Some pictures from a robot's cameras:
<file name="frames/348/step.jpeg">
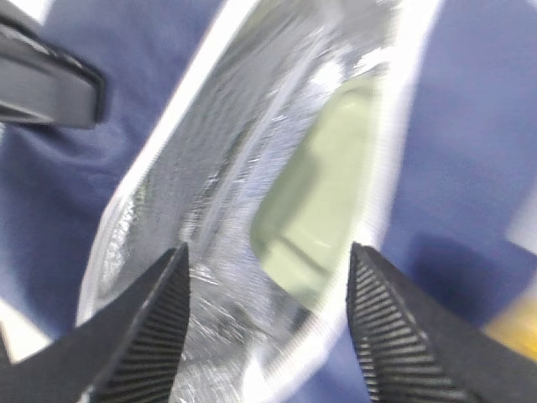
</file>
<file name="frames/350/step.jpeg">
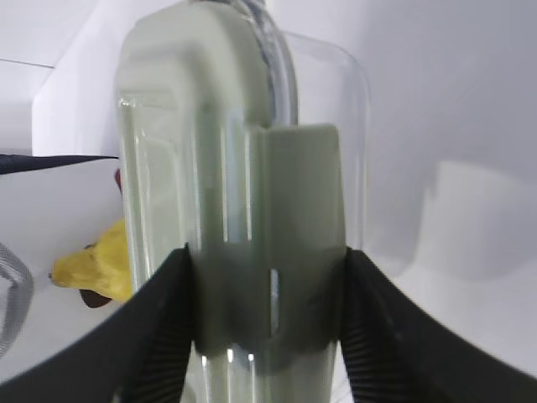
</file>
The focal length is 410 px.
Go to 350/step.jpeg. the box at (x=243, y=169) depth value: 0.094 m
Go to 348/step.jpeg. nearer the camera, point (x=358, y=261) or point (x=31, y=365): Point (x=31, y=365)
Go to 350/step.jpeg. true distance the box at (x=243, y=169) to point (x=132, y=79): 0.063 m
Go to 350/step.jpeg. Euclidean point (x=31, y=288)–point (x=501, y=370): 0.315 m
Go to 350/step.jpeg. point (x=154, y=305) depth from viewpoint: 0.085 m
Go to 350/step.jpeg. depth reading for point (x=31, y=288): 0.297 m
